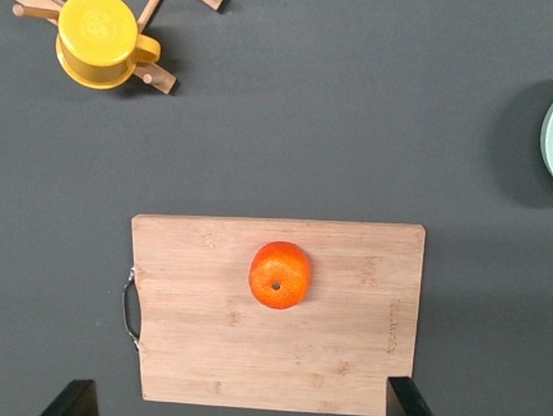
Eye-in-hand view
Input: Is the x-value of the orange at <280, 274> larger than that of the yellow cup in the image?
Output: Yes.
Input: A mislabeled point sits on the yellow cup although it was supposed to mark the orange at <280, 274>. Is the mistake an offset to the left or right?
Output: Left.
